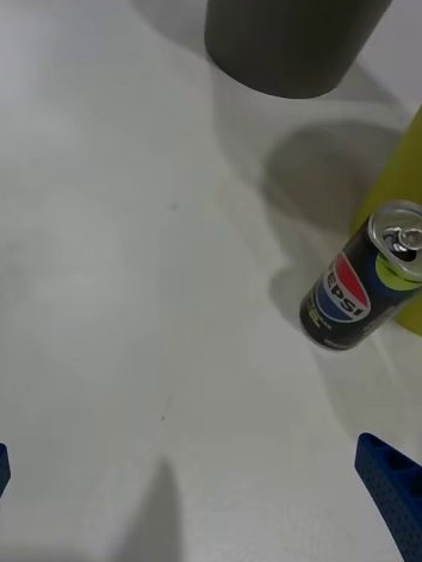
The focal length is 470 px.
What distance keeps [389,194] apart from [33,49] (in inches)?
13.22

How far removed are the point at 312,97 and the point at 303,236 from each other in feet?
0.586

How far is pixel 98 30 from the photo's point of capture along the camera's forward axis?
0.469 m

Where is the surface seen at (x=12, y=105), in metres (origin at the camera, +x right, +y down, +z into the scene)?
(-0.164, -0.145, 0.387)

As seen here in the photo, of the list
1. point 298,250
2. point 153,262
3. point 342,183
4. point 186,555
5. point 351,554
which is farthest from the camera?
point 342,183

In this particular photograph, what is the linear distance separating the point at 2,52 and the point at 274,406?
0.381 meters

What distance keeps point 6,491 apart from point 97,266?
0.156m

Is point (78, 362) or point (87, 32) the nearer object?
point (78, 362)

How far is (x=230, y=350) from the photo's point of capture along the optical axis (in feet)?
1.042

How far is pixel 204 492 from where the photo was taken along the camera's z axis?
0.861 feet

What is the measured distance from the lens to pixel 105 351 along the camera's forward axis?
293 millimetres

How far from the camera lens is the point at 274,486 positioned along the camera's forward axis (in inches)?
10.84

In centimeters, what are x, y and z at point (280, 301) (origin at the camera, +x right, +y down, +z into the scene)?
(5.1, 1.6, 34.9)

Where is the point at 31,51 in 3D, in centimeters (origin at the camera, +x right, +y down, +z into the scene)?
(-16.3, -20.8, 42.9)

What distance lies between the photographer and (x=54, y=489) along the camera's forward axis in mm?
240

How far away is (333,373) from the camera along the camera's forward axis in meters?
0.327

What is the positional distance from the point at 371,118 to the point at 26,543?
47.1 centimetres

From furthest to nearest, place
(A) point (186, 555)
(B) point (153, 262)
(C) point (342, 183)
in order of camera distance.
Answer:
1. (C) point (342, 183)
2. (B) point (153, 262)
3. (A) point (186, 555)

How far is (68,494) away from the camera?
0.241 metres

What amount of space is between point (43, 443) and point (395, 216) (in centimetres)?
23.6

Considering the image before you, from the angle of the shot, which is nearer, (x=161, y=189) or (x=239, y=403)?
(x=239, y=403)

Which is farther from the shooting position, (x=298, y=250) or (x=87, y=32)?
(x=87, y=32)

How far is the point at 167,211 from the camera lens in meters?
0.370
